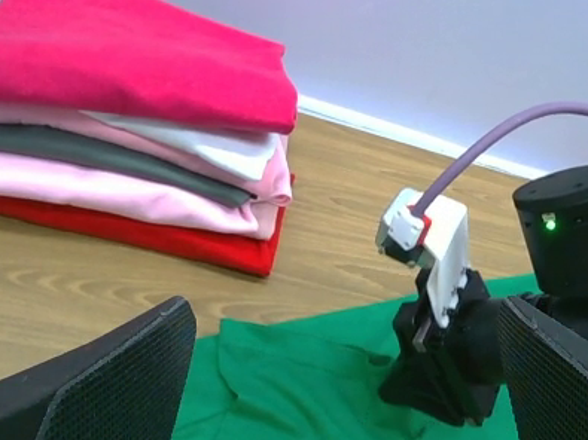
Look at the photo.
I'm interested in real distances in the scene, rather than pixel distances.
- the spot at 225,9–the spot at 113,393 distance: 25.3 inches.
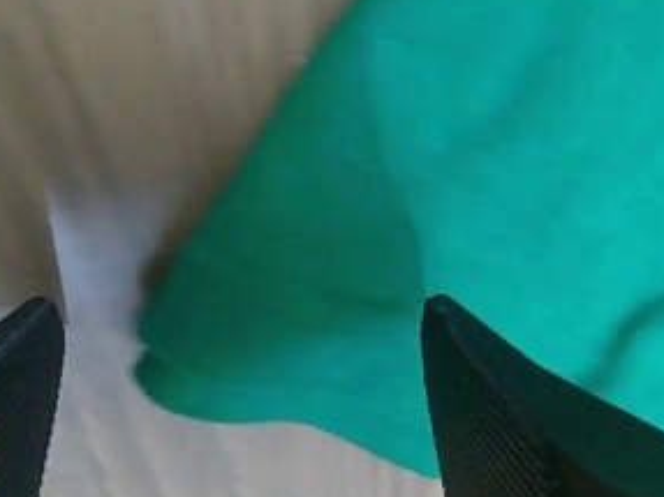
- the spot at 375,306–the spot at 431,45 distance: 2.0 inches.
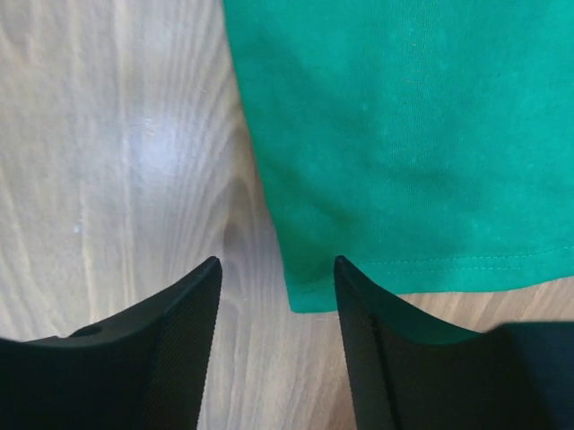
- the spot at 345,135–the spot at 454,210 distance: 2.3 inches.
